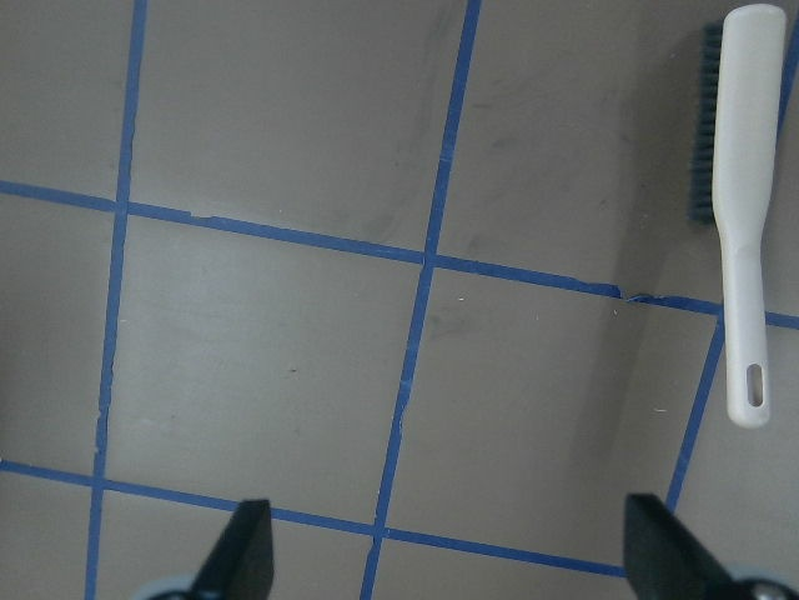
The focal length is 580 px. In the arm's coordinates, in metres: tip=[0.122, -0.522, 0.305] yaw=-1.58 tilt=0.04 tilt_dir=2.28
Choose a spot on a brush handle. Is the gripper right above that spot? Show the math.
Brush handle: pixel (753, 38)
Where the gripper would land: (430, 326)
Gap right in the image ≈ 0.208 m
Gap up in the image ≈ 0.198 m
Image right, in the arm's axes = (cos(yaw), sin(yaw)) = (cos(-1.58), sin(-1.58)) = (-0.009, -1.000)
Image up, in the arm's axes = (-sin(yaw), cos(yaw)) = (1.000, -0.009)
Move = gap right · image right + gap up · image up = 0.208 · (-0.009, -1.000) + 0.198 · (1.000, -0.009) = (0.196, -0.210) m
Target = tip + move = (0.122, -0.522) + (0.196, -0.210) = (0.318, -0.732) m
Length of the move = √(0.196² + (-0.210)²) = 0.287 m
Lined up (within 0.02 m)? 0.287 ≥ 0.02, so no
